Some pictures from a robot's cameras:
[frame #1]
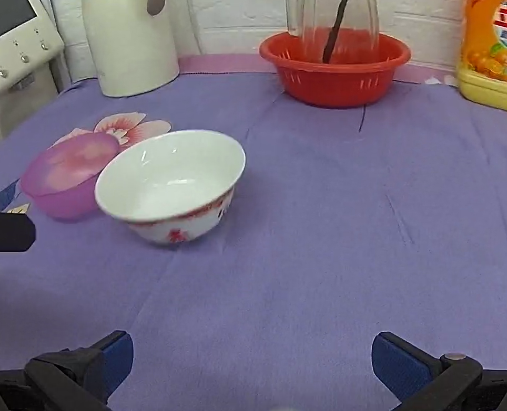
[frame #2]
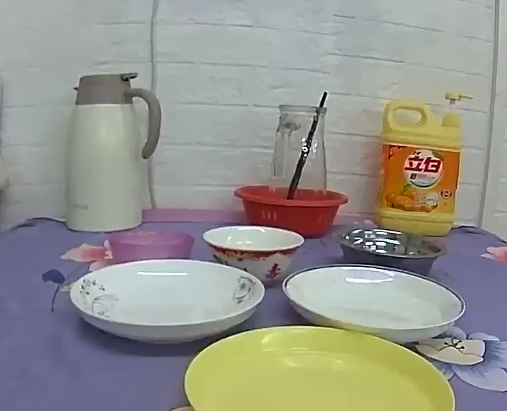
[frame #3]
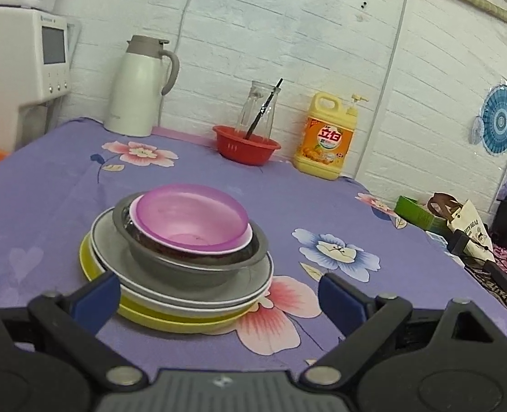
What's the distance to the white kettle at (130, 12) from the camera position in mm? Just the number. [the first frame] 479
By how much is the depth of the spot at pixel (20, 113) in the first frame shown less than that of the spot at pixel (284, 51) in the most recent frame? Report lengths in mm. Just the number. 272
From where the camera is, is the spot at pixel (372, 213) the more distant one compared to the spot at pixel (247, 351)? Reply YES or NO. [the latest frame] YES
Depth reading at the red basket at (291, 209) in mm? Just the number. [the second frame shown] 801
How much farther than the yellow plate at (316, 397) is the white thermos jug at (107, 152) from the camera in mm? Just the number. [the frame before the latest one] 468
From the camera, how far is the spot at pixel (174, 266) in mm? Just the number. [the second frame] 550
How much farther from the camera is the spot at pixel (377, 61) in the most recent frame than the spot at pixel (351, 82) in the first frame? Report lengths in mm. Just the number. 570
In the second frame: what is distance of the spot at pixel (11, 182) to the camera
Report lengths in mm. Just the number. 932
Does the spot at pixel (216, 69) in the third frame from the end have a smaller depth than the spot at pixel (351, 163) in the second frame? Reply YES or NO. YES
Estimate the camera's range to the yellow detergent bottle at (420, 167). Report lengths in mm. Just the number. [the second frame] 887
